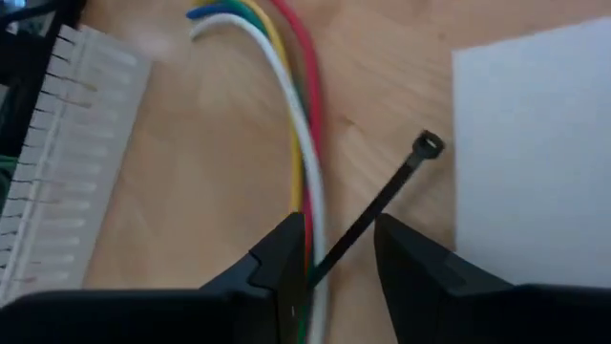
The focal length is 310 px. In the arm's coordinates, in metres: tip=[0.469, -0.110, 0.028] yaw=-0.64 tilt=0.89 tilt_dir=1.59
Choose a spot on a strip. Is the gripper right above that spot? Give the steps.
Strip: pixel (372, 204)
Where the gripper would land: (348, 227)
Error right in the picture ≈ 0.012 m
Error up in the picture ≈ 0.006 m
Picture right, in the arm's axes = (cos(yaw), sin(yaw)) = (cos(-0.64), sin(-0.64)) = (0.802, -0.597)
Picture up, in the arm's axes = (-sin(yaw), cos(yaw)) = (0.597, 0.802)
Move = error right * picture right + error up * picture up = 0.012 * (0.802, -0.597) + 0.006 * (0.597, 0.802) = (0.013, -0.002) m
New position = tip + move = (0.469, -0.110) + (0.013, -0.002) = (0.482, -0.112) m
Distance to move = sqrt(0.013^2 + (-0.002)^2) = 0.013 m
Lined up (within 0.02 m)? 0.013 < 0.02, so yes
